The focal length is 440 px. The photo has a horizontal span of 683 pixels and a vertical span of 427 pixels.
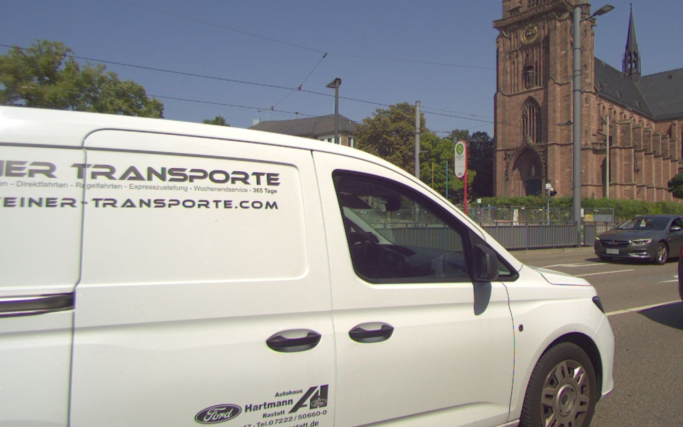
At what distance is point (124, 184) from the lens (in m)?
1.62

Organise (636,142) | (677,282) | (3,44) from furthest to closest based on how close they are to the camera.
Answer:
(636,142), (677,282), (3,44)

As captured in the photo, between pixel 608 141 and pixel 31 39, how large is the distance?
79.5m

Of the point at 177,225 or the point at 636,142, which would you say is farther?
the point at 636,142

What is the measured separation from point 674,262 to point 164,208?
19.9 feet

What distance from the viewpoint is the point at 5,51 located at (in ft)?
4.97

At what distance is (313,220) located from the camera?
1.89m

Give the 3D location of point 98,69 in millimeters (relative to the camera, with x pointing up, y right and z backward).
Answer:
(512, -892, -1664)

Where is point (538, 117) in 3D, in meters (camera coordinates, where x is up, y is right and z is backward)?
(14.70, 31.33, -67.02)

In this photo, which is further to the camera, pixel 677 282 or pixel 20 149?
pixel 677 282

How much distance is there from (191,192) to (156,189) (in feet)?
0.40

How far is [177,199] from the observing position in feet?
5.71

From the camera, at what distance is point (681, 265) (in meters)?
5.21

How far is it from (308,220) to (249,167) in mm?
327

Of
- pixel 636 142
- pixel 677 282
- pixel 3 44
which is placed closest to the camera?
pixel 3 44

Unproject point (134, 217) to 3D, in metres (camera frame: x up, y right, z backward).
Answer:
(-0.01, -0.72, -1.59)

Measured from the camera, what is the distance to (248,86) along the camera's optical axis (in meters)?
1.92

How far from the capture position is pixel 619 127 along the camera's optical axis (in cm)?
6703

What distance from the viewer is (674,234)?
17.5 feet

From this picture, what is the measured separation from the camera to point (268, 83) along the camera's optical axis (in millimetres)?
1967

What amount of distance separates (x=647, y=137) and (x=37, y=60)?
90543 mm

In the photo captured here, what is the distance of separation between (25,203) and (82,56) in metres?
0.53

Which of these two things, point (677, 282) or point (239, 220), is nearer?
point (239, 220)
